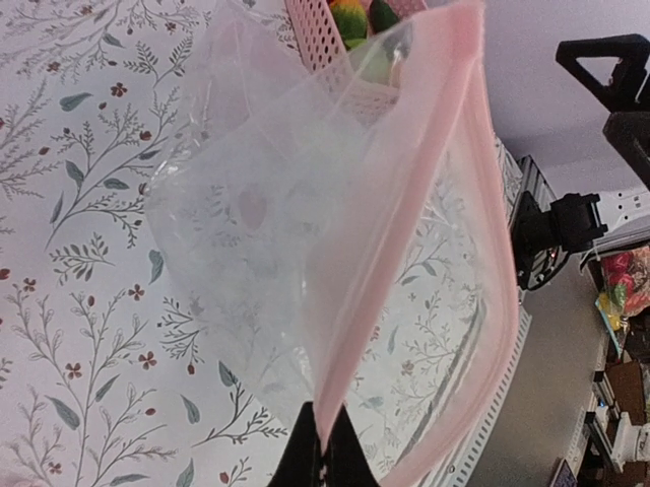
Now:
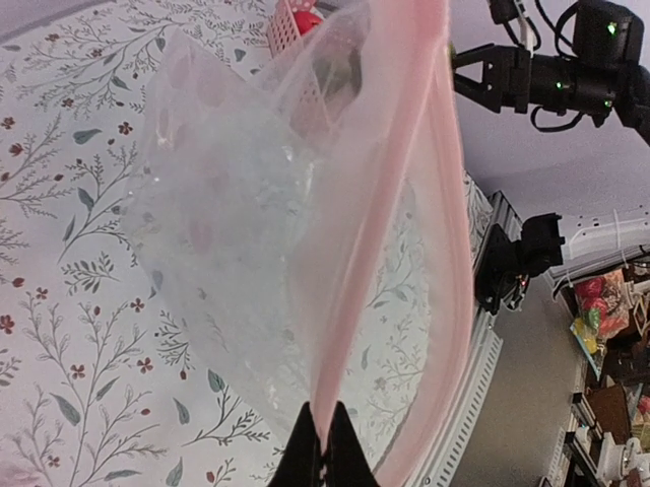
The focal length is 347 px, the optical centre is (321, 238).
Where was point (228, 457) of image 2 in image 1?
[243, 455]
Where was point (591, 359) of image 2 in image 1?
[614, 335]
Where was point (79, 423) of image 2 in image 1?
[79, 427]
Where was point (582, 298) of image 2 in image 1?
[608, 273]
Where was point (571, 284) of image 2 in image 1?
[598, 257]
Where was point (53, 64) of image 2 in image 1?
[37, 26]
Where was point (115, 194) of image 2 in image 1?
[107, 165]
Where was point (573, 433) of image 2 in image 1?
[593, 413]
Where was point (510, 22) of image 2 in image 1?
moved
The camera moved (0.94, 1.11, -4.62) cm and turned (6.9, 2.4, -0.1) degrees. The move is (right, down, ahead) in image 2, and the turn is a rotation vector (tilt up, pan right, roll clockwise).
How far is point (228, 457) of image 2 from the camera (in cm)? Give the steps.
In image 1: (243, 455)
Lens distortion: too large to triangulate
Estimated depth ≈ 27.0 cm
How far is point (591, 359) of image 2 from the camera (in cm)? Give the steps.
In image 1: (614, 335)
Lens distortion: too large to triangulate
Estimated depth ≈ 70.4 cm
